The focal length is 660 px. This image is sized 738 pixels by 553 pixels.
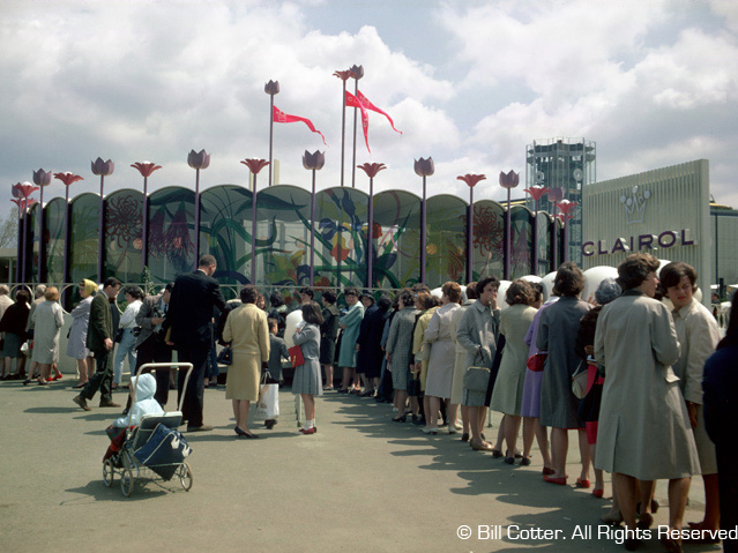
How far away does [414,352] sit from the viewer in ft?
28.3

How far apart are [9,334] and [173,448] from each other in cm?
921

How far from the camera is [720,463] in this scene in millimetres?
3178

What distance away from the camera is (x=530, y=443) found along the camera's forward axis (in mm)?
6514

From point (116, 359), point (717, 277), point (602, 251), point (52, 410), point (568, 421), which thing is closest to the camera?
point (568, 421)

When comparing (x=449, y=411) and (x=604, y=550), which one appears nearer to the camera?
(x=604, y=550)

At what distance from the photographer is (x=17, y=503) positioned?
485cm

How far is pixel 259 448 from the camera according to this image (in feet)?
23.4

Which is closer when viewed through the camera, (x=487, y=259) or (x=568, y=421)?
(x=568, y=421)

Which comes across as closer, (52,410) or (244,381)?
(244,381)

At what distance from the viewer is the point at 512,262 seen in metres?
25.6

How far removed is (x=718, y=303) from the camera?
1224 inches

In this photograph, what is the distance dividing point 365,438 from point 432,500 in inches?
110

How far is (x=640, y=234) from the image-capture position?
1278 inches

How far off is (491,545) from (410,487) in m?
1.41

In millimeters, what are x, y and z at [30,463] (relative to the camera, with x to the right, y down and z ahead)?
(-3150, 1741, 6131)

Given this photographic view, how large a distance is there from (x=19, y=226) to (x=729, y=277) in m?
63.9

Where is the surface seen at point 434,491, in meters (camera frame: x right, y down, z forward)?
(0.54, 1.76, 5.45)

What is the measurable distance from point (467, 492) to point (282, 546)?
1.95 meters

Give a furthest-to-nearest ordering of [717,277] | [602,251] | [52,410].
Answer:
[717,277]
[602,251]
[52,410]

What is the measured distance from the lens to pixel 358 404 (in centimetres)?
1100

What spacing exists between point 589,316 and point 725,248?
231 feet

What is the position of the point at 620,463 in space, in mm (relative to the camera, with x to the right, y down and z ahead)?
(1577, 1173, 4198)
